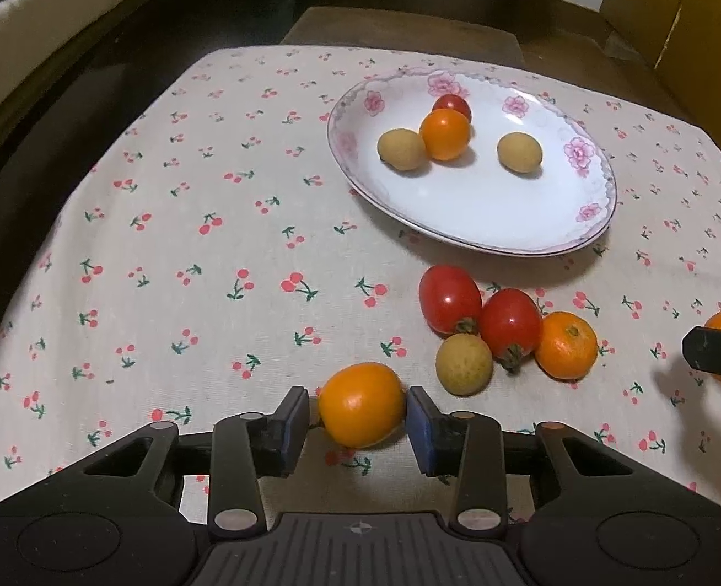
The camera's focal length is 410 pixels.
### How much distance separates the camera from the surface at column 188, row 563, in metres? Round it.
0.05 m

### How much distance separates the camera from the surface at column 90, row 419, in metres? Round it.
0.16 m

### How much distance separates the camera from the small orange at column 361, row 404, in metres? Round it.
0.14 m

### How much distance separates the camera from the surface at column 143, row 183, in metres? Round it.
0.24 m

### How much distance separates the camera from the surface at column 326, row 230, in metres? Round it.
0.23 m

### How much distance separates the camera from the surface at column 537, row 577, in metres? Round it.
0.04 m

